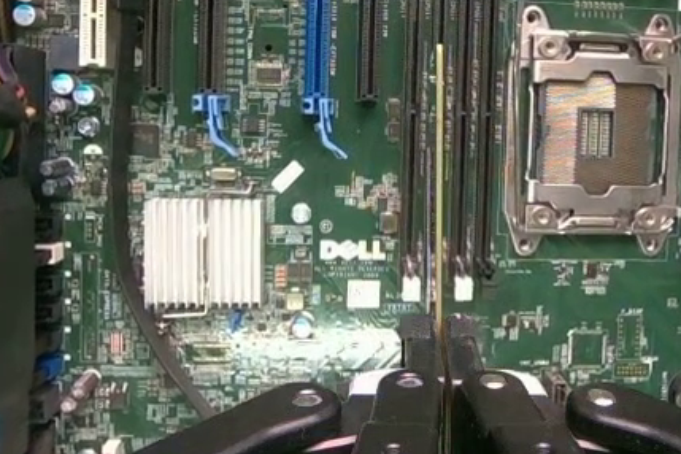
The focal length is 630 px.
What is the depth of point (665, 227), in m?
0.26
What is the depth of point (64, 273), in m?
0.24
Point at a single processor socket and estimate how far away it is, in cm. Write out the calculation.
Pixel: (592, 130)
Edges: (591, 233), (594, 31)
Apparent size = √((594 − 591)² + (233 − 31)²) = 202 px
Real size ≈ 8.4 cm
Distance from the camera = focal length × real size ÷ apparent size = 630 × 8.4 ÷ 202 = 26.2 cm
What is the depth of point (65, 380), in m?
0.24
